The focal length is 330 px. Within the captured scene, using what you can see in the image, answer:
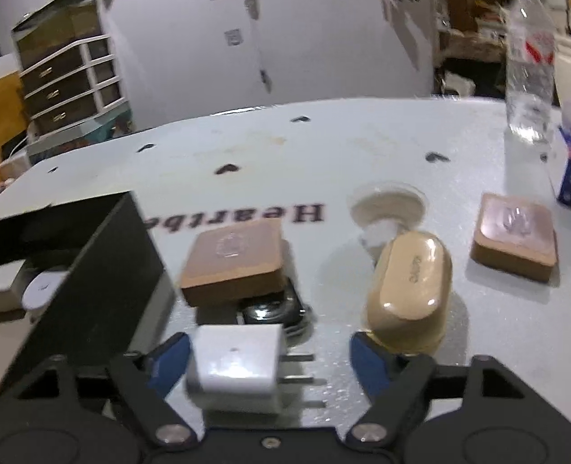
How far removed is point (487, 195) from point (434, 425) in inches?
9.16

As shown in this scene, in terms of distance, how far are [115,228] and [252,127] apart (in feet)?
1.11

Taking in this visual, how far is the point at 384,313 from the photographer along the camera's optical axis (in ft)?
0.43

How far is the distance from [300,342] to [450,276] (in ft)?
0.28

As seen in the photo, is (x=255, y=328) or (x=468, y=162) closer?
(x=255, y=328)

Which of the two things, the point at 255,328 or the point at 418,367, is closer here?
the point at 418,367

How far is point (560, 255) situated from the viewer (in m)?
0.18

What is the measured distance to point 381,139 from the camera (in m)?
0.38

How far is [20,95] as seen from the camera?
3.476 ft

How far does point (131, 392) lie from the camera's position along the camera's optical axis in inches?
2.57

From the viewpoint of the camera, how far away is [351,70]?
100.8 cm

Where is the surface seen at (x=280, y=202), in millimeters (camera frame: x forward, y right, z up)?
(293, -5, 26)

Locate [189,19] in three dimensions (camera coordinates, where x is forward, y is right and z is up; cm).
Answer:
(94.4, -31.7, 73.2)

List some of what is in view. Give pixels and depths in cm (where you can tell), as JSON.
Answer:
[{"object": "tan oval case", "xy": [409, 289], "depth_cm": 13.7}, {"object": "black box", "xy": [105, 285], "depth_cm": 16.7}, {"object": "clear round lid", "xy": [388, 208]}, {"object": "water bottle", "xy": [530, 64]}, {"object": "white plug adapter", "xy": [238, 365], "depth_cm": 13.5}, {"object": "brown square block", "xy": [238, 262], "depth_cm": 19.5}]

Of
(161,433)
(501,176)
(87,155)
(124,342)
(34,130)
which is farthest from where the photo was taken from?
(34,130)

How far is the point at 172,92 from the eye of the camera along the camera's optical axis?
110.9cm

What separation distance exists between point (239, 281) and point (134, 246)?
7.6 cm

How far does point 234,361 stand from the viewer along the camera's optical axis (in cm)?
13.7
